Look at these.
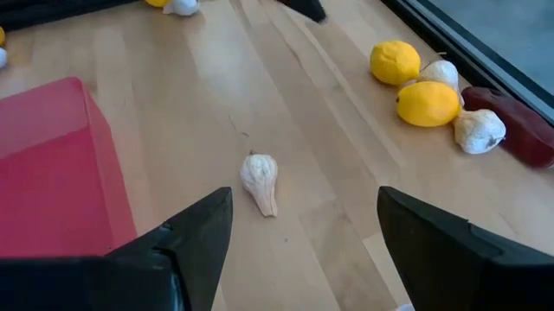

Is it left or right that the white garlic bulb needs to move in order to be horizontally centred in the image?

Left.

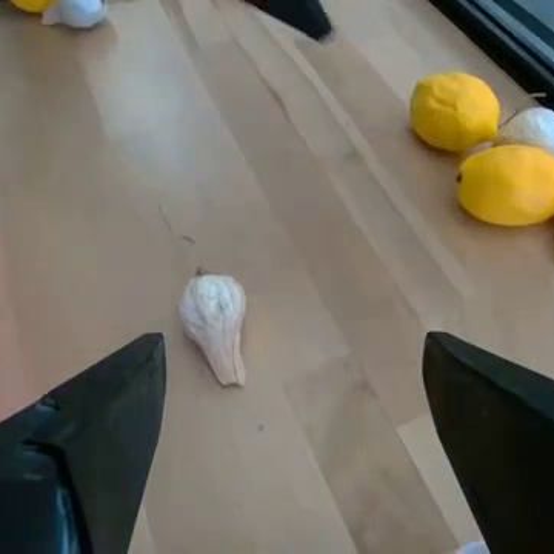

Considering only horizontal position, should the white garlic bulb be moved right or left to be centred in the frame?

Left.

